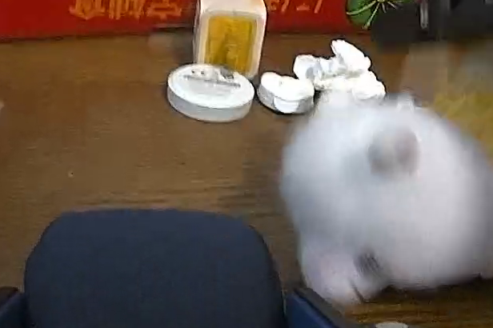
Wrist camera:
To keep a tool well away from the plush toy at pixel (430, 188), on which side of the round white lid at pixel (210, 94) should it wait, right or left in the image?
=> left
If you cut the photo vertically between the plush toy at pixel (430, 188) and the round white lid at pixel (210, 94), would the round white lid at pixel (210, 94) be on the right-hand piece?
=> no
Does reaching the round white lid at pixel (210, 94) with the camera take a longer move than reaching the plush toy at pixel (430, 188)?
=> yes
